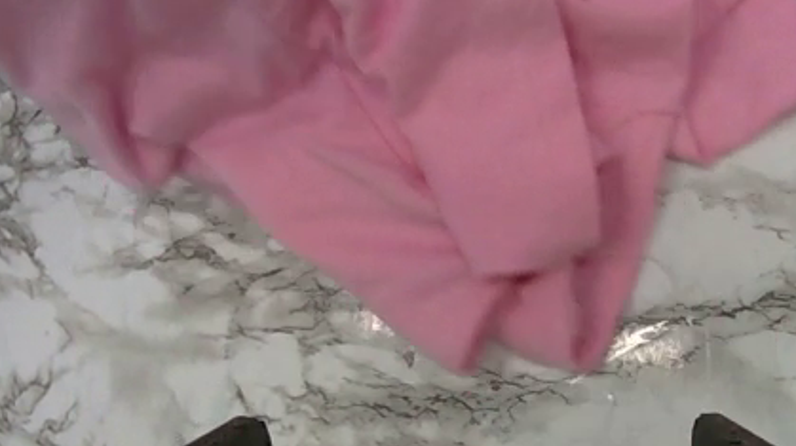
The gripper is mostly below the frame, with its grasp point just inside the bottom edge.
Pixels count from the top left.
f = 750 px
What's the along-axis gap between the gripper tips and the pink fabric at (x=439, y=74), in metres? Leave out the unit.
0.156
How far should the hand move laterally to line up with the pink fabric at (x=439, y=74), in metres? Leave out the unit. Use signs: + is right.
-0.016
